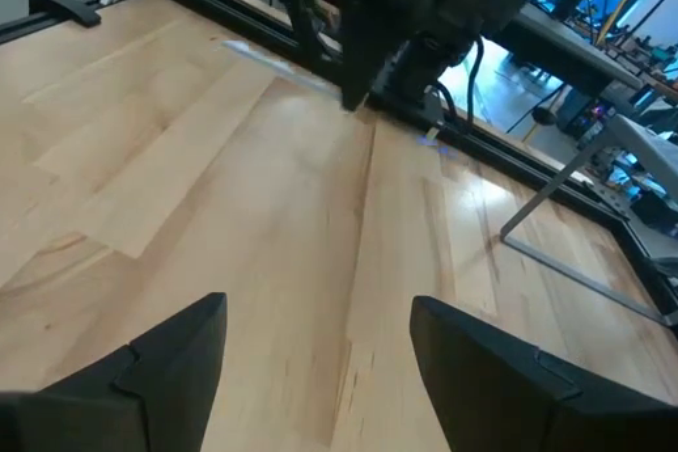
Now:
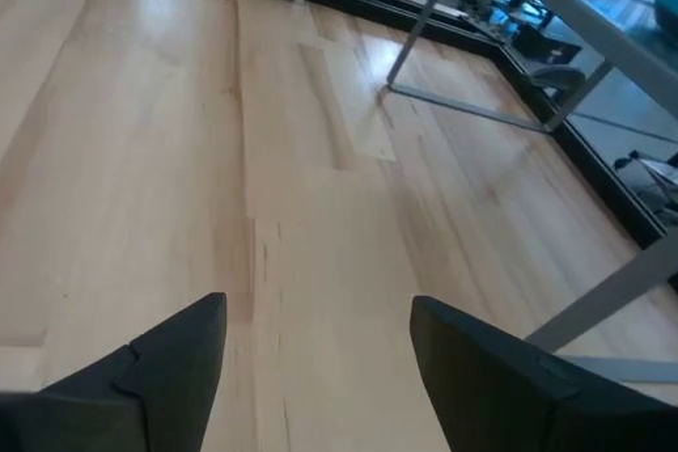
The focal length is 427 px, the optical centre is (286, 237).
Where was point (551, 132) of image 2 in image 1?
[672, 327]
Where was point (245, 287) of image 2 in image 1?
[331, 407]
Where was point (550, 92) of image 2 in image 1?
[675, 282]
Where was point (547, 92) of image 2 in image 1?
[672, 282]
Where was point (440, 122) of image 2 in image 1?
[547, 285]
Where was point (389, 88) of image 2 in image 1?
[500, 239]
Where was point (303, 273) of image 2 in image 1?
[386, 408]
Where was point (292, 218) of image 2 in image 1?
[386, 348]
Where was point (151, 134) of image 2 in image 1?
[279, 234]
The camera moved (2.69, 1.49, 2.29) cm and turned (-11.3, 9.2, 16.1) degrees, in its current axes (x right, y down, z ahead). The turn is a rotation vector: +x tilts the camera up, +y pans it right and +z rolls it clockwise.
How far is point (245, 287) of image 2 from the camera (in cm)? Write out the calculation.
In image 1: (331, 407)
Lens distortion: small
With the camera's turn undone = (331, 407) rotated by (11.3, -9.2, -16.1) degrees = (294, 307)
Parallax in x = 294 - 245 = 49 px
Pixels from centre = 294 - 286 = 8 px
Depth = (focal length * move right - pixels from centre * move ahead) / parallax = (427 * 2.69 - 8 * 2.29) / 49 = (1148.63 - 18.32) / 49 = 1130.31 / 49 = 23.1 cm
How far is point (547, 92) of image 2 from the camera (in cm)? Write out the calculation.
In image 1: (672, 282)
Lens distortion: small
With the camera's turn undone = (672, 282) rotated by (11.3, -9.2, -16.1) degrees = (556, 109)
Parallax in y = 109 - 92 = 17 px
Pixels from centre = 109 - 237 = -128 px
Depth = (focal length * move down - pixels from centre * move ahead) / parallax = (427 * 1.49 - (-128) * 2.29) / 17 = (636.23 - (-293.12)) / 17 = 929.35 / 17 = 54.7 cm
